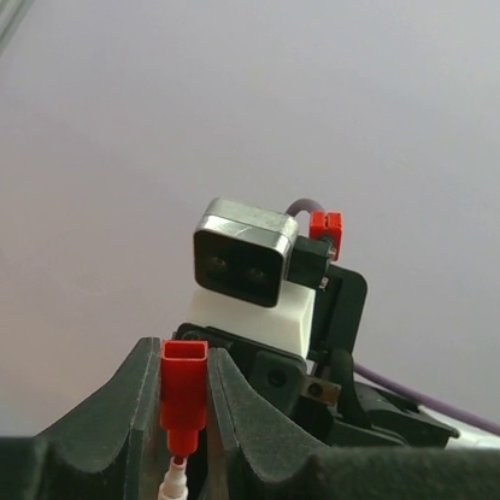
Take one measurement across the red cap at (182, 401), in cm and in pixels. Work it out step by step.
Real size ~ 3.1 cm
Opposite edges: (182, 456), (184, 341)
Apparent size = sqrt((184 - 182)**2 + (456 - 341)**2) = 115 px
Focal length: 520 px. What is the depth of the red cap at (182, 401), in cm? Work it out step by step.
Depth = focal length * real size / apparent size = 520 * 3.1 / 115 = 14.0 cm
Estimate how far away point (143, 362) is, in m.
0.126
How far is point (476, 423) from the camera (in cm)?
34.4
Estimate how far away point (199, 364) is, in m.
0.130
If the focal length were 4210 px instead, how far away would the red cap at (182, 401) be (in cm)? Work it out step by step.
Depth = focal length * real size / apparent size = 4210 * 3.1 / 115 = 113.5 cm
